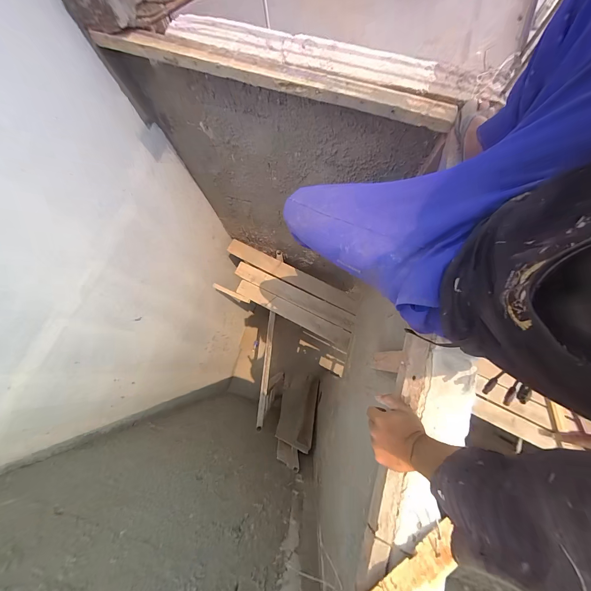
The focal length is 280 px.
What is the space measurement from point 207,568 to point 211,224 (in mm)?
1600

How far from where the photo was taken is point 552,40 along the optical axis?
1.185 ft

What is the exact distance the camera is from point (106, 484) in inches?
40.77

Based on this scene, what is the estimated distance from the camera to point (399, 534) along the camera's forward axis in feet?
1.60

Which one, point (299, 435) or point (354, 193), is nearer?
point (354, 193)

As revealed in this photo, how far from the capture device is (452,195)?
428 mm

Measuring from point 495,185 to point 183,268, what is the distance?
1.60 meters

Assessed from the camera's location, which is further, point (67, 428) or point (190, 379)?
point (190, 379)

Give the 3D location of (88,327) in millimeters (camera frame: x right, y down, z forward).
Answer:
(-813, 124, 1083)

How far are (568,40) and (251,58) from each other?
2.223 ft

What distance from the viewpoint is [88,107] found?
0.84 metres

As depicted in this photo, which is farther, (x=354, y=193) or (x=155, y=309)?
(x=155, y=309)

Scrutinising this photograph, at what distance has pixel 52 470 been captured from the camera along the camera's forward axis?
1.02m

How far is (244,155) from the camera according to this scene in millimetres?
1126

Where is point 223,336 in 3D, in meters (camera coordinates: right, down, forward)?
(-0.684, 0.388, 2.636)

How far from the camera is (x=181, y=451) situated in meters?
1.45

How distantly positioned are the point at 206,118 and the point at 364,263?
2.948 ft

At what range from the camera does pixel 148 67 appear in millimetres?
867

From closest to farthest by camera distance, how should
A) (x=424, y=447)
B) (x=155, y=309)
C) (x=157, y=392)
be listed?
(x=424, y=447)
(x=155, y=309)
(x=157, y=392)

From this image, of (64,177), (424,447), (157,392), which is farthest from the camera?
(157,392)

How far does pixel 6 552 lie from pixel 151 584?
36.6cm

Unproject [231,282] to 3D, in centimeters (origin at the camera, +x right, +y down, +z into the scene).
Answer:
(-51.0, -10.2, 218.0)

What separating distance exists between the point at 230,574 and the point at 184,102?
1.53 metres
